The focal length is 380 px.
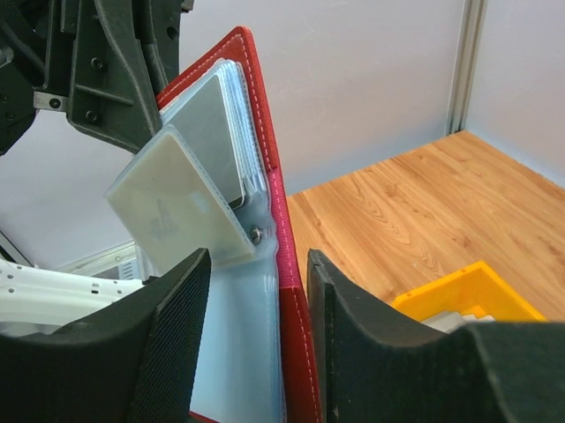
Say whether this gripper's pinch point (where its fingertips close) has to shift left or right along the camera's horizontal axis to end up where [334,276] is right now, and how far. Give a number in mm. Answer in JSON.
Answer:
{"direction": "right", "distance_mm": 25}

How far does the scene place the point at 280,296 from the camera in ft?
0.441

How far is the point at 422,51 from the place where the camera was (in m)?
0.796

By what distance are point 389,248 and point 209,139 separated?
0.590 metres

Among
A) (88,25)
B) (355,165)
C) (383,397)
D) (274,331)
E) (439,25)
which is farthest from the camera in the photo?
(355,165)

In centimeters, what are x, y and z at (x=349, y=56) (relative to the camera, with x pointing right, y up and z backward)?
(13.0, 30.2, -74.0)

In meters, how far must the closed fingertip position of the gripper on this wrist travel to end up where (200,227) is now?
0.028

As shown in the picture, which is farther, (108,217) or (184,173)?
(108,217)

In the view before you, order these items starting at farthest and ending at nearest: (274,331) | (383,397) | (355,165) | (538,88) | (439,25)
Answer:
1. (355,165)
2. (439,25)
3. (538,88)
4. (274,331)
5. (383,397)

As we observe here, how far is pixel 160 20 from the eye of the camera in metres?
0.211

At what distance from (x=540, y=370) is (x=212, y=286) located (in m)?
0.137

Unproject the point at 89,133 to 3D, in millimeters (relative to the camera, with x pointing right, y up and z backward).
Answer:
(-108, 44, -210)

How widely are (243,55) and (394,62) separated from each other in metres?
0.733

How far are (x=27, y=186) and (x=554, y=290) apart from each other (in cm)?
88.0

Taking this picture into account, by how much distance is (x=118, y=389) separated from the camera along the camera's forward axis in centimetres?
6.0

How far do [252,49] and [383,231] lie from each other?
24.55 inches

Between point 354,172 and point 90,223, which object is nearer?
point 90,223

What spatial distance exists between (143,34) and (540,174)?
0.820m

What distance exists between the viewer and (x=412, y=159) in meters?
0.869

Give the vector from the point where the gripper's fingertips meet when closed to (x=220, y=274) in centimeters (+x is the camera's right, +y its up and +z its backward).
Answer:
(-1.6, -0.7, -0.4)

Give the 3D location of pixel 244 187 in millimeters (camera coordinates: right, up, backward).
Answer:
(-13, 9, -136)

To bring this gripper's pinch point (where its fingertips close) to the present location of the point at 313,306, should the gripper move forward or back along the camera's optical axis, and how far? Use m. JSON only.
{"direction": "back", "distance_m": 0.035}

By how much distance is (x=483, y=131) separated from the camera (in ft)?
2.907

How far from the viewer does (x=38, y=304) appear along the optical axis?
1.368 ft

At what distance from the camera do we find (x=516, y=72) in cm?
75.6

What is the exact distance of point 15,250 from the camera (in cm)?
69.3
